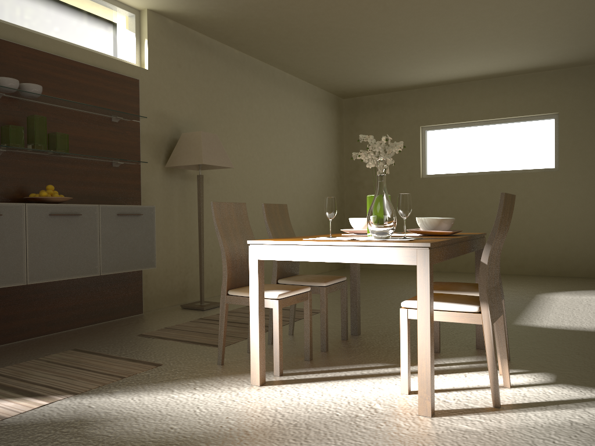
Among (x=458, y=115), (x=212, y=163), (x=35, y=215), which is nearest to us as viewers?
(x=35, y=215)

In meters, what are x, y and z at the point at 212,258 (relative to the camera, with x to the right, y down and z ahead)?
(-0.98, 0.41, 5.94)

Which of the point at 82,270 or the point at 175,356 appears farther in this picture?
the point at 82,270

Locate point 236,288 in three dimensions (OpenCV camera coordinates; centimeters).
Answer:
(-38, 41, 326)

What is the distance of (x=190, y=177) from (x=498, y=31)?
3.85 m

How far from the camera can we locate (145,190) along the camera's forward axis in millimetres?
5060

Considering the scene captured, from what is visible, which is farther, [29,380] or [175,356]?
[175,356]

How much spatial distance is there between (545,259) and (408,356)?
5.79 meters

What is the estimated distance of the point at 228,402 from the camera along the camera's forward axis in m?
2.56

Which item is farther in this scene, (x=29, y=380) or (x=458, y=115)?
(x=458, y=115)

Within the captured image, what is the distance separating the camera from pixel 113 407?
8.22 ft

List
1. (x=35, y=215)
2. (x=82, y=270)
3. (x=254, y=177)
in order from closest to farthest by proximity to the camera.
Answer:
1. (x=35, y=215)
2. (x=82, y=270)
3. (x=254, y=177)

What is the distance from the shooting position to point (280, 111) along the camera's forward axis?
727 centimetres

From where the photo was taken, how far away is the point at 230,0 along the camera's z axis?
492cm

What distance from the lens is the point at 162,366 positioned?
3198 millimetres

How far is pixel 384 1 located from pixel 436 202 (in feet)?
13.3

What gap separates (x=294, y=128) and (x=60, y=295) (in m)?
4.38

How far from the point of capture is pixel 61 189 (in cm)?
422

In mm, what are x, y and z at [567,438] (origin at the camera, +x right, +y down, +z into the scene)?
(1095, 876, 2091)

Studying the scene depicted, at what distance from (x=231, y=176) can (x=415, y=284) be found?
110 inches

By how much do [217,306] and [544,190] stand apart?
516cm

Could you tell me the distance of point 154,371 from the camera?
3.09 metres

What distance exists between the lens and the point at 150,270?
5107mm
